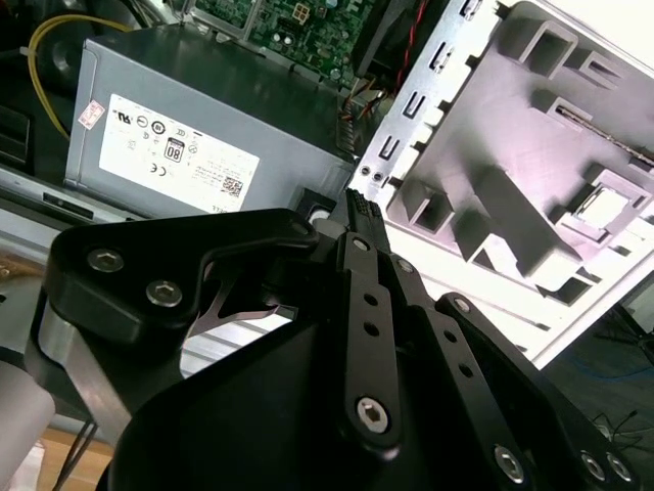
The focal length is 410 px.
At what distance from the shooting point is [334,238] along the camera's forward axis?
0.13 m

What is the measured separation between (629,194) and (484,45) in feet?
0.64

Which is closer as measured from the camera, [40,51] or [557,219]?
[40,51]

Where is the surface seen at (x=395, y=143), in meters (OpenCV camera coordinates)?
(0.032, -0.046, 0.188)

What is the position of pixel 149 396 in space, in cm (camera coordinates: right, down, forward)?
(-3.0, 2.6, 6.9)

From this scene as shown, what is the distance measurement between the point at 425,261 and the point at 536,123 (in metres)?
0.17

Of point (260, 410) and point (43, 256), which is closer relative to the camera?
point (260, 410)

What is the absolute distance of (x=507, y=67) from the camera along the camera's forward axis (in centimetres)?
32.2

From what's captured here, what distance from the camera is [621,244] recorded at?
413 millimetres

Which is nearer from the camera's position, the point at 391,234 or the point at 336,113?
the point at 336,113

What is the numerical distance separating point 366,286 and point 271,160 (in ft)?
0.42

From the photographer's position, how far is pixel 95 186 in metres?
0.22

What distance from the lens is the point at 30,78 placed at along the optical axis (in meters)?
0.33

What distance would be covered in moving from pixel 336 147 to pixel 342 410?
0.17 meters

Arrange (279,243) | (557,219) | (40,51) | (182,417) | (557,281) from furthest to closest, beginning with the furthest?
1. (557,219)
2. (40,51)
3. (557,281)
4. (279,243)
5. (182,417)

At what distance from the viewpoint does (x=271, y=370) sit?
2.87 inches

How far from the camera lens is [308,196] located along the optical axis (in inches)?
8.38

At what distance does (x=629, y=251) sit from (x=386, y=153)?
14.51 inches

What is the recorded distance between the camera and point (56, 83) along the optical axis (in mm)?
337

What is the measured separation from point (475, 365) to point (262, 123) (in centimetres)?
15.6

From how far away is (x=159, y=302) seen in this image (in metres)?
0.07

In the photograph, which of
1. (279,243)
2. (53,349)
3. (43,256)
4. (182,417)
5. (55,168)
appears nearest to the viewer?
(182,417)

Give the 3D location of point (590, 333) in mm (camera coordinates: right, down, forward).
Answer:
(1044, 359, 1582)
